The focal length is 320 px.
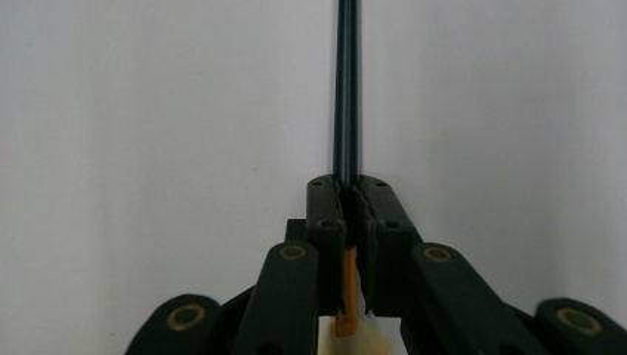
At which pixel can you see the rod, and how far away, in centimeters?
(348, 89), 10.1 centimeters

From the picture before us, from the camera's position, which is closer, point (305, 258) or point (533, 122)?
point (305, 258)

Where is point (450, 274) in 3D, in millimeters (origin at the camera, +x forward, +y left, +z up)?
(63, -27, -19)

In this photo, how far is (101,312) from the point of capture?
4.52 inches

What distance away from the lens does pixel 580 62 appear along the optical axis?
10.7 centimetres

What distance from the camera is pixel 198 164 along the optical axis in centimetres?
11.3

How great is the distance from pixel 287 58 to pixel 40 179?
100 millimetres

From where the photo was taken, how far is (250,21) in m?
0.113

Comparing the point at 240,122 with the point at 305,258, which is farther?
the point at 240,122

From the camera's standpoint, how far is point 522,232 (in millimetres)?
107

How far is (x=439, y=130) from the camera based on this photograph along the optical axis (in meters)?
0.109

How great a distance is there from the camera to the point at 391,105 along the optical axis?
110 millimetres

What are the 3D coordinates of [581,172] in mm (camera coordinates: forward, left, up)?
(106, -90, 2)

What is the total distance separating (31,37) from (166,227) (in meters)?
0.086

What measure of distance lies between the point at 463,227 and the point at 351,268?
0.144ft

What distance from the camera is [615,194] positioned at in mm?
106

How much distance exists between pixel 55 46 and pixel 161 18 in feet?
0.135
